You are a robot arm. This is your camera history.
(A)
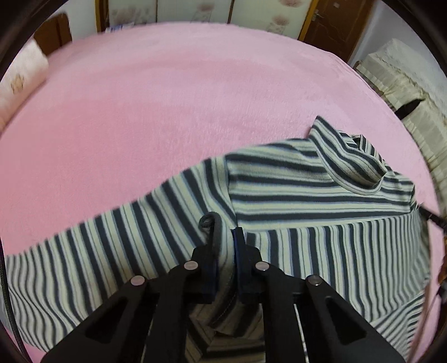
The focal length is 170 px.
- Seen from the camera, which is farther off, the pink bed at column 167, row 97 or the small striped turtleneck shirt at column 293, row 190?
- The pink bed.
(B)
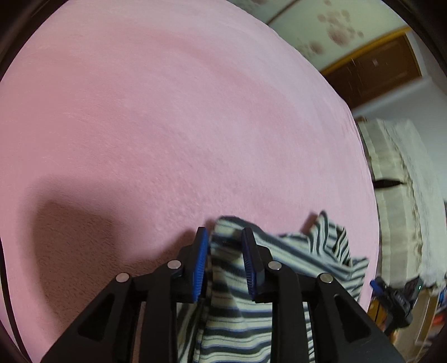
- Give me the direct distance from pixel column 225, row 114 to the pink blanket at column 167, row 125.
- About 64 millimetres.
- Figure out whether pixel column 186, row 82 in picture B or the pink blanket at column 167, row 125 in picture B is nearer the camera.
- The pink blanket at column 167, row 125 in picture B.
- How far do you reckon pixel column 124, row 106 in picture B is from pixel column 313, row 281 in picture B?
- About 166 millimetres.
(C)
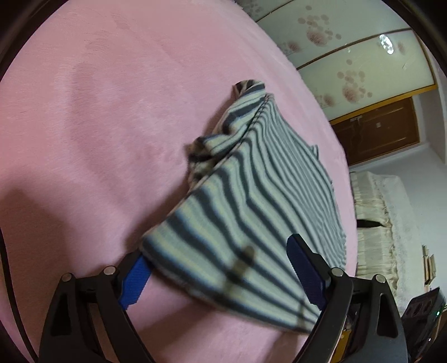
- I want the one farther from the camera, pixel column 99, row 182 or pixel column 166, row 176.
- Pixel column 166, row 176.
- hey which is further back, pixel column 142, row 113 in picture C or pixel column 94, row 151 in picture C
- Pixel column 142, row 113 in picture C.
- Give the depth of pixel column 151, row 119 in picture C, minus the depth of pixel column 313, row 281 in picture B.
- 48 millimetres.
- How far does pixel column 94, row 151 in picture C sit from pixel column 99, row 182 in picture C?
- About 20 millimetres.
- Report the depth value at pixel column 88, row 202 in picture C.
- About 76 millimetres.
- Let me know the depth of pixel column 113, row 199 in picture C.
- About 87 millimetres.
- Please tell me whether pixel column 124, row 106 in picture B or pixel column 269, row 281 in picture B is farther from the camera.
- Pixel column 124, row 106 in picture B.
